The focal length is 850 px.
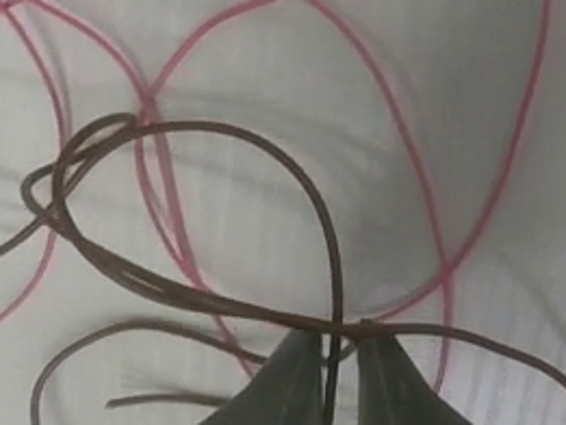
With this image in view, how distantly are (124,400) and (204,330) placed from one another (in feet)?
0.10

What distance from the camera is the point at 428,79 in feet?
0.47

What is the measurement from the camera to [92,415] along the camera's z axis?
202mm

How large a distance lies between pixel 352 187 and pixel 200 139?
3.0 cm

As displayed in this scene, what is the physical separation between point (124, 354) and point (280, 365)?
0.08 meters

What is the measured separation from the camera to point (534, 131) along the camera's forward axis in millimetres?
140

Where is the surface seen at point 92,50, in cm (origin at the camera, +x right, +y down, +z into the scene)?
(-3.5, -3.0, 16.3)

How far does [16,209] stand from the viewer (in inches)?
7.25

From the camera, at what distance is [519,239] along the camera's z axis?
0.15 metres

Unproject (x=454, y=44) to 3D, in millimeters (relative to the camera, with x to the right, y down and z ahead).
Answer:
(29, -28, 139)

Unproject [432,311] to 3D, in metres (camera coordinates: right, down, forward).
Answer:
(0.029, 0.019, 0.160)

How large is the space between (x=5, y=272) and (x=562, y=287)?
12.0 cm

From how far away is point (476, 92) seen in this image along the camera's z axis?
141 mm

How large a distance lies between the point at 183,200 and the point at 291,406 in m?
0.07

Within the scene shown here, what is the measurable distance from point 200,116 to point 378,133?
3.4cm

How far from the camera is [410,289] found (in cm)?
16.0

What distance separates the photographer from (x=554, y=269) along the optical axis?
5.85 inches

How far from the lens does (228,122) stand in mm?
159
